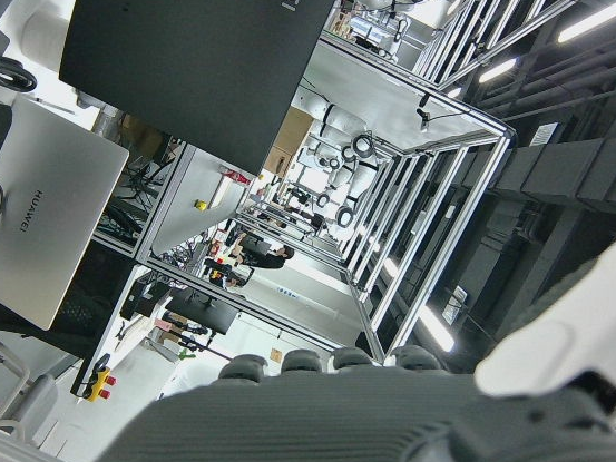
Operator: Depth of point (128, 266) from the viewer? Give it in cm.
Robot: 219.1 cm
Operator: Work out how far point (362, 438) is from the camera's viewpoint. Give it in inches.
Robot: 4.4 in
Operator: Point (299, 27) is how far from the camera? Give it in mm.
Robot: 653 mm
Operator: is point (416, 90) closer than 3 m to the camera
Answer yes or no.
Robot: yes
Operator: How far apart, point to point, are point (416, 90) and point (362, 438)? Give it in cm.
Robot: 216.5 cm
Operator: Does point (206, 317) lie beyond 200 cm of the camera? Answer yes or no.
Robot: yes
